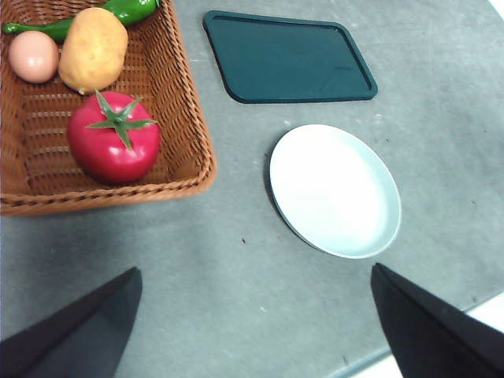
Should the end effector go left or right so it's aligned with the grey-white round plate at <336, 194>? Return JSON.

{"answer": "right"}

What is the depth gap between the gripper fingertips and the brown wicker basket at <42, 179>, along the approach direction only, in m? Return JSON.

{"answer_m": 0.213}

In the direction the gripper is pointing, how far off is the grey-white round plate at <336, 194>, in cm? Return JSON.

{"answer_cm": 32.9}

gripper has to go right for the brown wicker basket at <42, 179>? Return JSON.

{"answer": false}

